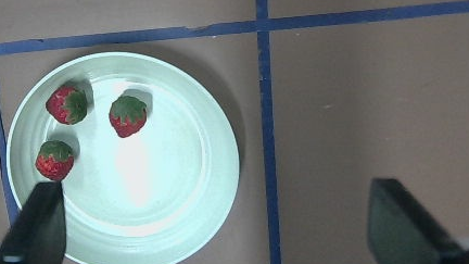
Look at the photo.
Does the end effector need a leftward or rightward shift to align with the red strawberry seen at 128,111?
Left
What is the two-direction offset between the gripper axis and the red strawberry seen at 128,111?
Left by 2.3 inches, down by 1.9 inches
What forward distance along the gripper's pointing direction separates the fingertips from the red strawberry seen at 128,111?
9.7 inches
